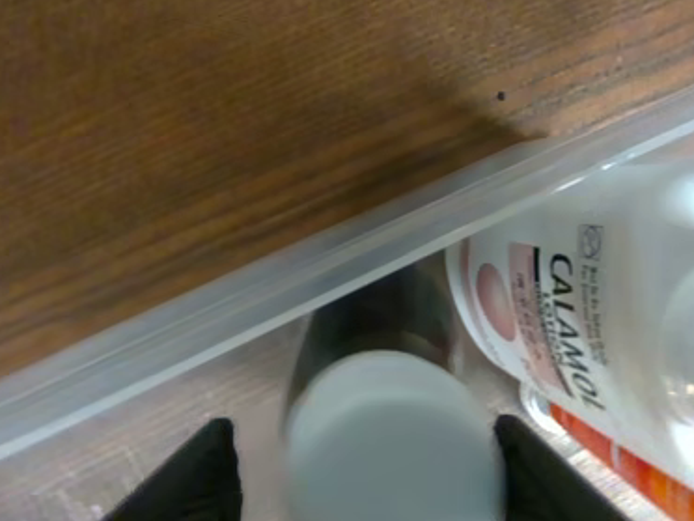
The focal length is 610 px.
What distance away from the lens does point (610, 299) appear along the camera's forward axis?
10.9cm

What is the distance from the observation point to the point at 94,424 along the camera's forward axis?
0.189m

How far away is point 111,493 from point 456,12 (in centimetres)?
18.6

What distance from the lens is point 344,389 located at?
8.5cm

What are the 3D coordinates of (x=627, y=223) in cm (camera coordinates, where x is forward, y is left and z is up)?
(10.4, -4.9, 0.7)

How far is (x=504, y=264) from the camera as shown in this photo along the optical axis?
5.73 inches

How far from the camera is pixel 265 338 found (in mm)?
193

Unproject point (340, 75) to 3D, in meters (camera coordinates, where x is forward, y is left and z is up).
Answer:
(0.186, 0.002, 0.058)

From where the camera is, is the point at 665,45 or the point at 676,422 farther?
the point at 665,45

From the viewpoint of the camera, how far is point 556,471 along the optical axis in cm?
7.4

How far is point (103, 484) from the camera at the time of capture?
192 millimetres

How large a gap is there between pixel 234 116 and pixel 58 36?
0.178ft

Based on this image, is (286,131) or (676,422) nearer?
(676,422)

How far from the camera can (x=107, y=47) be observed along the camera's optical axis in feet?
0.580

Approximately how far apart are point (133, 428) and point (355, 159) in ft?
0.355

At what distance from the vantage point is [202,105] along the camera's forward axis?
0.599ft

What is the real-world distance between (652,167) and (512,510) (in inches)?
2.67

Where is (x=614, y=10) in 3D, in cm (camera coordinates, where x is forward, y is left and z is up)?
(19.5, -8.9, 8.3)

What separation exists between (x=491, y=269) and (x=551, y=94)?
78mm
